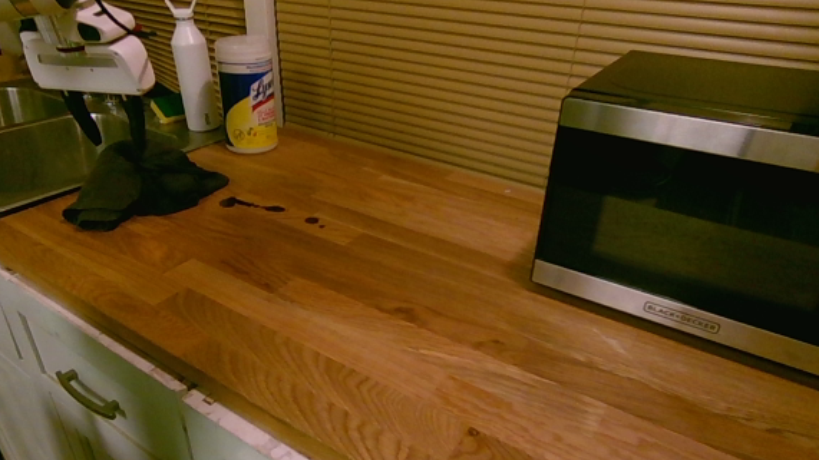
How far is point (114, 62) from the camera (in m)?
0.785
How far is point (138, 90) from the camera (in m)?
0.800
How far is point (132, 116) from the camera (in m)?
0.845
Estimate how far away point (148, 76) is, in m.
0.804
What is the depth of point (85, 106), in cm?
88.0
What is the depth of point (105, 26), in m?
0.742
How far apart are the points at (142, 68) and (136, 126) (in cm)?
10.2
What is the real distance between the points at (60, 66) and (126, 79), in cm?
11.3
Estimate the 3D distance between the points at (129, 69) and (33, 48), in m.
0.165
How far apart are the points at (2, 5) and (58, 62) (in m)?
0.174
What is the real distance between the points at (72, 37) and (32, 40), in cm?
10.1
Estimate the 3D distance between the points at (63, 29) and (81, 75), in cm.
7.9
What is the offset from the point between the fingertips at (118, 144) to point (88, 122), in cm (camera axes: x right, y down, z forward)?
-4.2, -3.1, -1.3
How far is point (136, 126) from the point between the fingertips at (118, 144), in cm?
6.5
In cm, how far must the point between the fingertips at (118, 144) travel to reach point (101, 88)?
10.6
